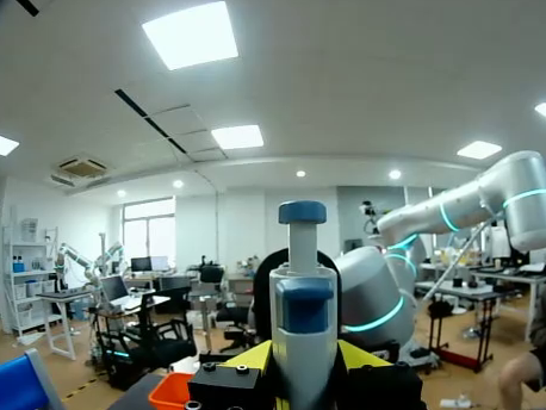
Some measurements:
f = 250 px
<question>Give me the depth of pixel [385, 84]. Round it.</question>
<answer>About 207 centimeters.</answer>
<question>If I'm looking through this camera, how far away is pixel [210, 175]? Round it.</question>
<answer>About 444 centimeters.</answer>
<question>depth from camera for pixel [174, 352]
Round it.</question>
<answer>About 141 centimeters.</answer>
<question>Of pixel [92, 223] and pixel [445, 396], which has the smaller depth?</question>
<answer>Pixel [445, 396].</answer>
